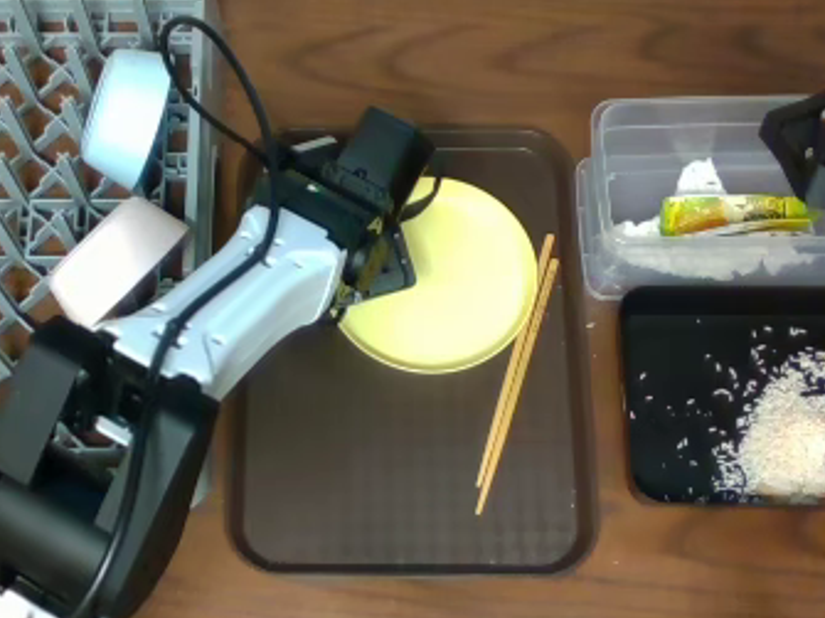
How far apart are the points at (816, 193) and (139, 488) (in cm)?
38.6
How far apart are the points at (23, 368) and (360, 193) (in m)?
0.294
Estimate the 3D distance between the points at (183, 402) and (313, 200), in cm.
21.4
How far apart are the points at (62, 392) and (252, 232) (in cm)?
17.2
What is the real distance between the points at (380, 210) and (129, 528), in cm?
30.7
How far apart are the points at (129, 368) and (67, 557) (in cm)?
9.1
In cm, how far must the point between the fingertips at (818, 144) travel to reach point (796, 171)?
8.6
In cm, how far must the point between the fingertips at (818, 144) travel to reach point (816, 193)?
9.8
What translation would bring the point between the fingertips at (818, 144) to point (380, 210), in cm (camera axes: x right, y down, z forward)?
-26.1, 3.4, 4.8
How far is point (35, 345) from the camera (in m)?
0.508
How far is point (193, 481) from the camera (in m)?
0.532
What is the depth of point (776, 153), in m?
0.634
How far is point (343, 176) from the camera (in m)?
0.731
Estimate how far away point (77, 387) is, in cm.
54.2
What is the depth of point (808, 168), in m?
0.595
